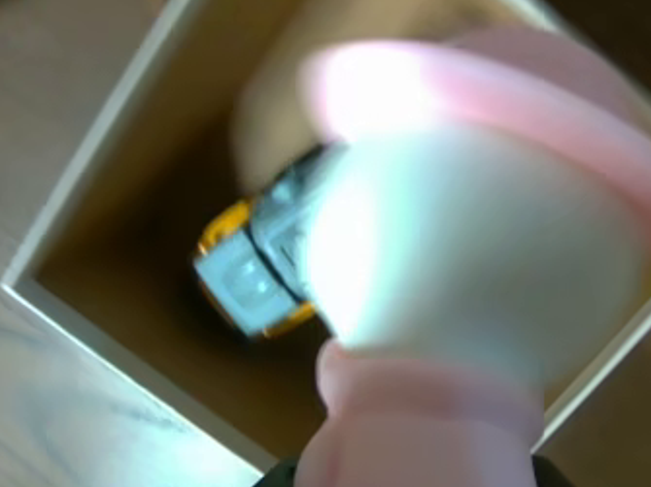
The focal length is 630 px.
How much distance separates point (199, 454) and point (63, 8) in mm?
239

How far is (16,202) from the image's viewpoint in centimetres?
35.0

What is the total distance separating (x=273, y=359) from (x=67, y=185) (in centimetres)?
13.5

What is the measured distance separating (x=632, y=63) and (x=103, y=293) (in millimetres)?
250

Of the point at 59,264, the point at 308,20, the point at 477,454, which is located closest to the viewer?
the point at 477,454

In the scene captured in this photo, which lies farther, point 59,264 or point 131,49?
point 131,49

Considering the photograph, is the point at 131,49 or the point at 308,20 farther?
the point at 131,49

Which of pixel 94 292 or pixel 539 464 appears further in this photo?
pixel 94 292

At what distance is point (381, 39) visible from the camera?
0.963ft

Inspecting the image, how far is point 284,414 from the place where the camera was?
279 mm

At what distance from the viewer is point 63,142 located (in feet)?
1.109

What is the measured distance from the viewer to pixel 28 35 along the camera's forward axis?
0.331m

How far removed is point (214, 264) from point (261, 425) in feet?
0.224

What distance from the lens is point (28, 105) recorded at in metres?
0.338

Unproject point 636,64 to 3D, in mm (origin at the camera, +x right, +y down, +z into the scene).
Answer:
(142, -82, 273)

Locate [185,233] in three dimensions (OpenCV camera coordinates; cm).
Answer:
(-6.8, -0.5, 32.9)

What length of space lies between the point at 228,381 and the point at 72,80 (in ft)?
0.555

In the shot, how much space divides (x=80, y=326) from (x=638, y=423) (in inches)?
10.45

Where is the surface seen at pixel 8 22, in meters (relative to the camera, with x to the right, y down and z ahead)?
(-0.150, -0.106, 0.331)

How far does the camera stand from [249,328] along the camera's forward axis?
25.9 cm

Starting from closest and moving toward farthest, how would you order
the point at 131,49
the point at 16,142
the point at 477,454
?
the point at 477,454, the point at 131,49, the point at 16,142

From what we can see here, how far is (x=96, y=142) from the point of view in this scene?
0.719 ft

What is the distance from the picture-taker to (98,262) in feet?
0.934
